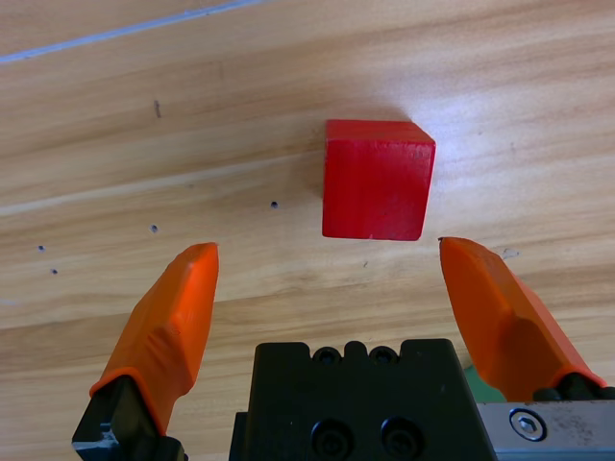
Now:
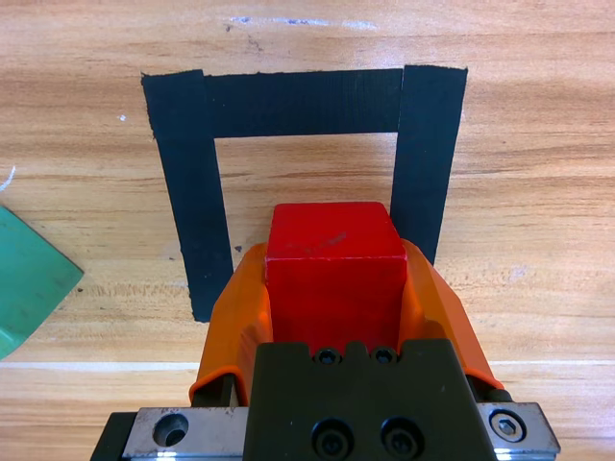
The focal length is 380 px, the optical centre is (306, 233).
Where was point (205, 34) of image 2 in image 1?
out of view
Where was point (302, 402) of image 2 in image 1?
on the gripper
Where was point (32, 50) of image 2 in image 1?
[587, 256]
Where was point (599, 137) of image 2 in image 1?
out of view
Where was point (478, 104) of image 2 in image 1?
out of view
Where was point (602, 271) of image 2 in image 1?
out of view
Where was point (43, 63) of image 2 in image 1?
[590, 261]
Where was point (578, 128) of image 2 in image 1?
out of view
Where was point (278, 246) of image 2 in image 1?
moved
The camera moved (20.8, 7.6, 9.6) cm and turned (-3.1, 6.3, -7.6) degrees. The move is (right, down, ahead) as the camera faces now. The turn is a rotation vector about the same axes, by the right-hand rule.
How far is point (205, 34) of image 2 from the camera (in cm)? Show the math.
Match in image 1: out of view, so can't triangulate
Estimated depth ≈ 11.3 cm
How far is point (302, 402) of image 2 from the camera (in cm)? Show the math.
Match in image 1: it moves with the camera, so can't triangulate
Estimated depth ≈ 6.8 cm
